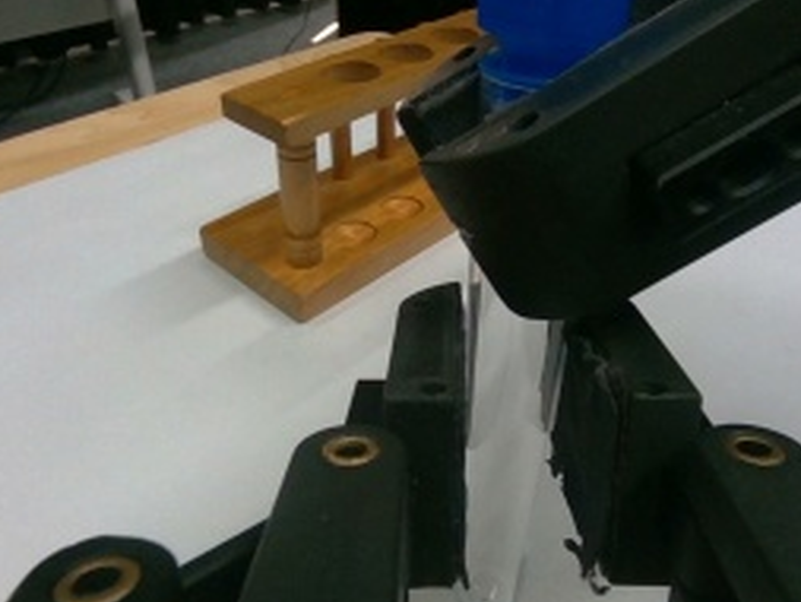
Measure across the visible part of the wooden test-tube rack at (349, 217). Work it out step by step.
Actual span ≈ 8.9 cm
Edges: (316, 64), (385, 272)
Span in the image = √((385 - 316)² + (272 - 64)²) = 219 px
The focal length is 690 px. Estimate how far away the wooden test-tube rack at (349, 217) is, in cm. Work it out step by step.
Depth = focal length × actual span / span in the image = 690 × 8.9 / 219 = 28.0 cm
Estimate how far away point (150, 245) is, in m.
0.311
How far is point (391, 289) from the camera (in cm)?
29.7
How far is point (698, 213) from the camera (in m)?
0.075
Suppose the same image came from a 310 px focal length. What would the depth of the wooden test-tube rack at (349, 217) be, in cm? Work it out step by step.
Depth = focal length × actual span / span in the image = 310 × 8.9 / 219 = 12.6 cm
